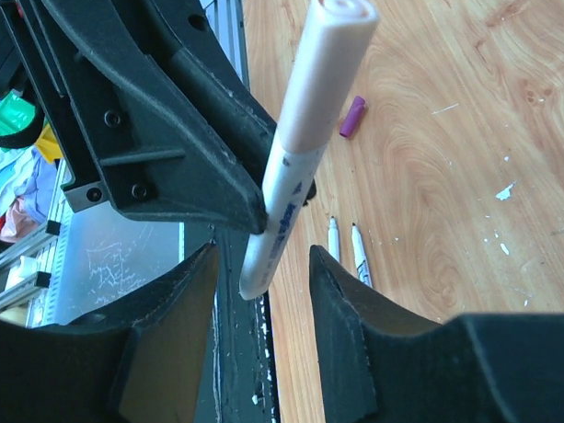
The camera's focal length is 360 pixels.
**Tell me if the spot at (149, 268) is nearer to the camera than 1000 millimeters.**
Yep.

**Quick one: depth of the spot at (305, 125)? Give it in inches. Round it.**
Estimated at 3 inches.

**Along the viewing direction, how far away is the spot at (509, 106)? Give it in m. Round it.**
I'd say 0.28 meters.

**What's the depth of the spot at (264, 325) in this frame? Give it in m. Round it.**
Close to 0.36 meters.

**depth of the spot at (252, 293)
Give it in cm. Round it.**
The spot at (252, 293) sits about 14 centimeters away.

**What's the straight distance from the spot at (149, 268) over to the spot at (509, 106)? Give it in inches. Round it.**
Somewhere around 18 inches.

